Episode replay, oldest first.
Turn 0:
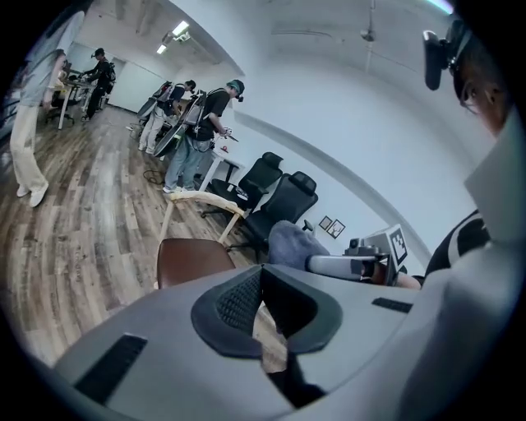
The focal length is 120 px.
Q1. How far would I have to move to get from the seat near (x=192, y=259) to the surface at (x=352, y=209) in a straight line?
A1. 164cm.

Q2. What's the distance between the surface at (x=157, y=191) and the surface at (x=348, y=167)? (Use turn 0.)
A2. 228cm.

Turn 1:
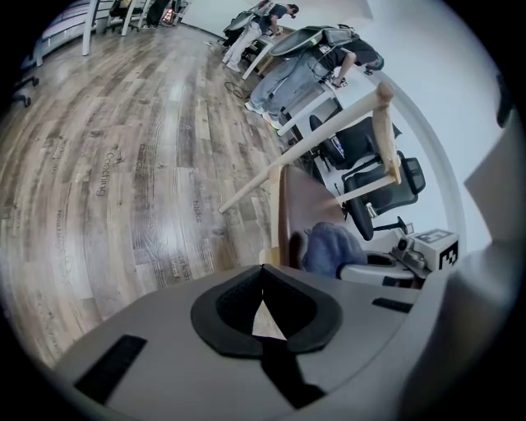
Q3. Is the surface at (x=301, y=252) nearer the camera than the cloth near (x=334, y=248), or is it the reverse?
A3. The cloth near (x=334, y=248).

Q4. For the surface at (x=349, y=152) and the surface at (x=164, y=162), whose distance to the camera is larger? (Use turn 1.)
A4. The surface at (x=349, y=152).

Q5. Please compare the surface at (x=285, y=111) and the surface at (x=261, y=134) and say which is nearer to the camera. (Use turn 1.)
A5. The surface at (x=261, y=134).

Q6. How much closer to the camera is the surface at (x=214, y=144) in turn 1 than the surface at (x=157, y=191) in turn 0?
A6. 59cm.

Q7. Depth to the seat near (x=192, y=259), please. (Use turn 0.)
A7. 52cm.

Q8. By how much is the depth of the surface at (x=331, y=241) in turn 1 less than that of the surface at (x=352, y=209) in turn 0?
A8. 116cm.

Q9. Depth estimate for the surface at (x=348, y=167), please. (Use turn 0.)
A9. 120cm.

